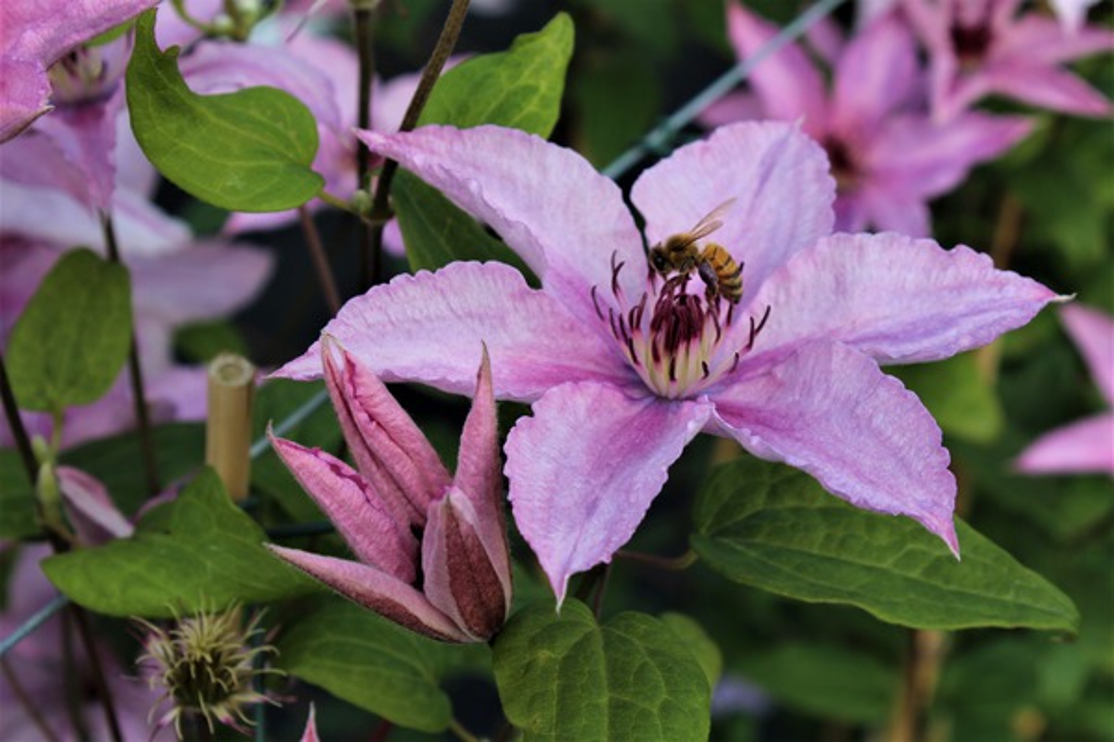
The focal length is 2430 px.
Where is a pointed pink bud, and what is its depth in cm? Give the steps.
Location: (483, 466)
Edge pixels: (483, 349), (500, 572)
Span in pixels = sqrt((500 - 483)**2 + (572 - 349)**2) = 224 px
Physical span ~ 3.0 cm
Distance = focal length * physical span / span in pixels = 2430 * 3.0 / 224 = 32.5 cm
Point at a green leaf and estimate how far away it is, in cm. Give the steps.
Location: (864, 555)
Edge pixels: (697, 507), (1075, 618)
Span in pixels = sqrt((1075 - 697)**2 + (618 - 507)**2) = 394 px
Physical span ~ 5.7 cm
Distance = focal length * physical span / span in pixels = 2430 * 5.7 / 394 = 35.2 cm
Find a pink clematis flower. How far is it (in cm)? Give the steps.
Location: (680, 340)
Edge pixels: (351, 301), (1048, 301)
Span in pixels = 1048 - 351 = 697 px
Physical span ~ 9.8 cm
Distance = focal length * physical span / span in pixels = 2430 * 9.8 / 697 = 34.2 cm
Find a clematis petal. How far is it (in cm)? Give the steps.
Location: (459, 334)
Edge pixels: (325, 327), (615, 349)
Span in pixels = sqrt((615 - 325)**2 + (349 - 327)**2) = 291 px
Physical span ~ 4.0 cm
Distance = focal length * physical span / span in pixels = 2430 * 4.0 / 291 = 33.4 cm
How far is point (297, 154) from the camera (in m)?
0.368
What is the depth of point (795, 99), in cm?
57.5
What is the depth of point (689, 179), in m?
0.370
